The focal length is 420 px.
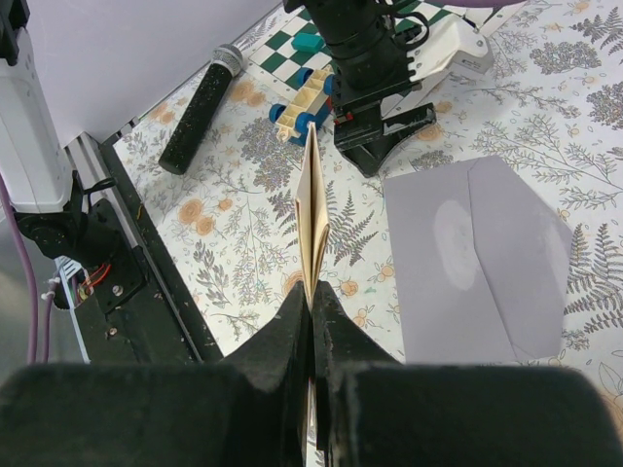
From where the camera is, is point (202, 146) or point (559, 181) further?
point (202, 146)

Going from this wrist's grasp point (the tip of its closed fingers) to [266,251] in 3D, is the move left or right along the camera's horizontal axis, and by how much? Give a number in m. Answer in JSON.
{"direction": "left", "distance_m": 0.055}

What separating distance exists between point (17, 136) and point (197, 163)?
254 mm

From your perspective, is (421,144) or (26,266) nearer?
(421,144)

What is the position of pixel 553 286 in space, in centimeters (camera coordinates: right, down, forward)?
(21.8, 4.8, 37.4)

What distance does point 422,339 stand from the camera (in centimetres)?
39.5

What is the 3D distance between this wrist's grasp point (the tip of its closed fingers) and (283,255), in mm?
350

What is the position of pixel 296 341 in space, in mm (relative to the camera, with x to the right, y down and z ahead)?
(-3, 23, 91)

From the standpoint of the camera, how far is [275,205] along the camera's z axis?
1.759 ft

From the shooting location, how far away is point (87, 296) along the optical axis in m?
0.581

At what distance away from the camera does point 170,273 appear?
21.78 inches

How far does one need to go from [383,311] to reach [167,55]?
0.647m

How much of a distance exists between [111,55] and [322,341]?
80.7 cm

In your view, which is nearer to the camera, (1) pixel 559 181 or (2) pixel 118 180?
(1) pixel 559 181

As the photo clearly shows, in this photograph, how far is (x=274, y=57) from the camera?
68.1 cm

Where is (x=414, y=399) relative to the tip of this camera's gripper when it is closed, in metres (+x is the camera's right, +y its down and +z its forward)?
(0.008, -0.007, -0.117)

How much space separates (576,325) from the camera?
35.4 cm

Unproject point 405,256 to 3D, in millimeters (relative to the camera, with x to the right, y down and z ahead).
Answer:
(98, 24, 441)

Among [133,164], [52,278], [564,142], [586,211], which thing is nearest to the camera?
[586,211]

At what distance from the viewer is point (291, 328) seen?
99mm

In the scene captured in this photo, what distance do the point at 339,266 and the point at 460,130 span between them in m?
0.212

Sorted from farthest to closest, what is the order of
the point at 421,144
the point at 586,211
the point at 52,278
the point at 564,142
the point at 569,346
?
the point at 52,278
the point at 421,144
the point at 564,142
the point at 586,211
the point at 569,346

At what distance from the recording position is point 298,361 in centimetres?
7.9

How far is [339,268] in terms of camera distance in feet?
1.518

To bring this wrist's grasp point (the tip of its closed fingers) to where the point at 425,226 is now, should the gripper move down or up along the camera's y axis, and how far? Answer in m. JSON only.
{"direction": "up", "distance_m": 0.028}

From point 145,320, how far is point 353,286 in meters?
0.270

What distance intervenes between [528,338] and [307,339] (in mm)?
331
